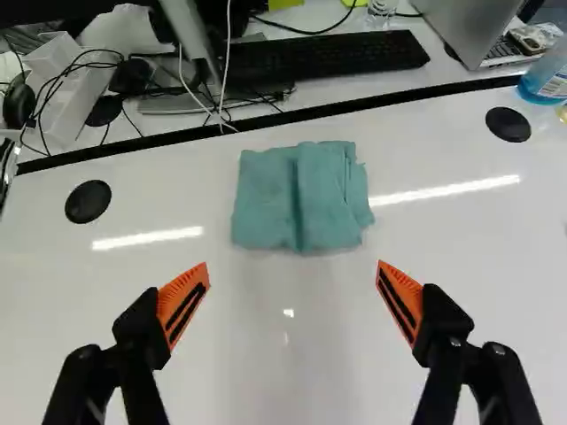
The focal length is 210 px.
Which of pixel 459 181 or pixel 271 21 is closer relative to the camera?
pixel 459 181

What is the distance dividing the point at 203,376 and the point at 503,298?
44.5 cm

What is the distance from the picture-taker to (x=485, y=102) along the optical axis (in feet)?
1.412

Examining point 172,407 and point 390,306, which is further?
point 172,407

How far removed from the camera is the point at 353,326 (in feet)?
0.989

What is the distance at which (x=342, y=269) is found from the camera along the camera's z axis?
330mm

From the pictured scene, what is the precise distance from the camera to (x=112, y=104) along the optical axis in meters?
0.459

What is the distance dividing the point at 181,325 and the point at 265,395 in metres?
0.213

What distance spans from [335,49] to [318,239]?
0.421 metres

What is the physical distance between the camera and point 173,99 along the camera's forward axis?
1.472ft

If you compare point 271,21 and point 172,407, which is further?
point 271,21

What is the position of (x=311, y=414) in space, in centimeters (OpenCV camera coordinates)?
(2.6, 24.8, 26.4)

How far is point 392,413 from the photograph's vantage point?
26.1 centimetres

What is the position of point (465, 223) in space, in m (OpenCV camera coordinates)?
(0.290, 0.006, 0.348)

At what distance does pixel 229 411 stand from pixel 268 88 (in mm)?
552

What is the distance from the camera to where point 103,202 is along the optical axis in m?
0.385

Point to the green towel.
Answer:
[303,196]

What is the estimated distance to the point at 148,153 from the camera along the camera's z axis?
1.379 feet
